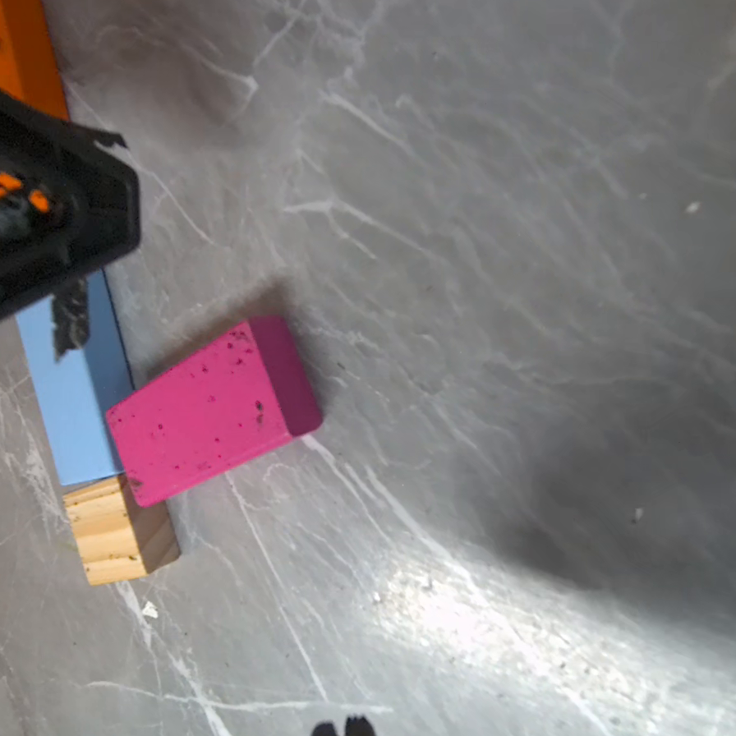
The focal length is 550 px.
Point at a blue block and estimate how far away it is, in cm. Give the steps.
Position in the image: (80, 382)
Endpoints: (34, 391), (128, 368)
Span in pixels = √((128 - 34)² + (391 - 368)²) = 97 px
Actual span ≈ 3.1 cm
Distance from the camera = focal length × actual span / span in pixels = 550 × 3.1 / 97 = 17.6 cm
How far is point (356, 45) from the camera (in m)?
0.119
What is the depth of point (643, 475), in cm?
10.6
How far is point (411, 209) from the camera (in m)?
0.119
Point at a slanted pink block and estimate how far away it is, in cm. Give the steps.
Position in the image: (233, 402)
Endpoints: (186, 359), (235, 466)
Span in pixels = √((235 - 186)² + (466 - 359)²) = 118 px
Actual span ≈ 2.8 cm
Distance from the camera = focal length × actual span / span in pixels = 550 × 2.8 / 118 = 13.1 cm
